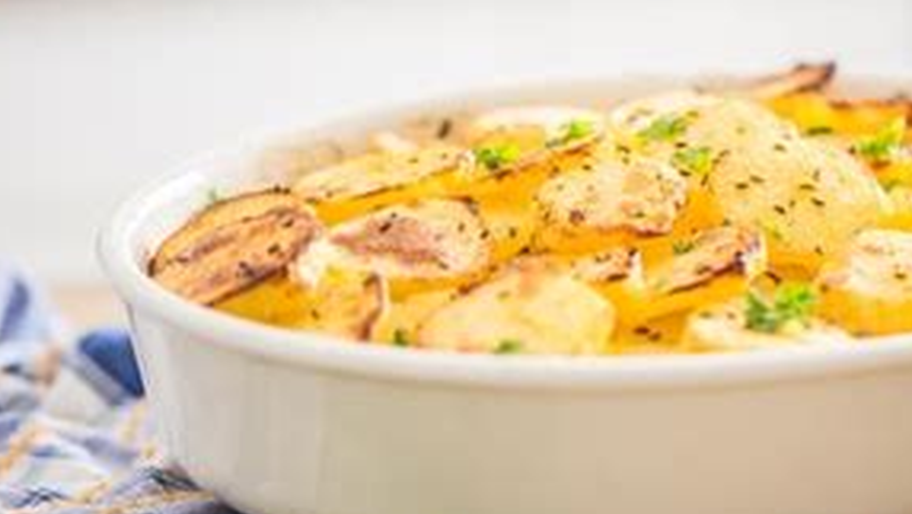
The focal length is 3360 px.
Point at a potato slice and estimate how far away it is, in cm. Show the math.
Position in the image: (782, 183)
Edge pixels: (693, 122), (856, 231)
Size in the image = sqrt((856 - 693)^2 + (231 - 122)^2) = 196 px
True size ≈ 5.6 cm
Distance = focal length * true size / size in the image = 3360 * 5.6 / 196 = 96.0 cm
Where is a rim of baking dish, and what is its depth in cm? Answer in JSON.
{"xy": [661, 368], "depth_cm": 84.3}
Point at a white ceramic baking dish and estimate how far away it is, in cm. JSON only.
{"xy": [674, 410], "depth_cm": 85.3}
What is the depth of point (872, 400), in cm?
86.2
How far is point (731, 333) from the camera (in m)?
0.871
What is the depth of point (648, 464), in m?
0.863
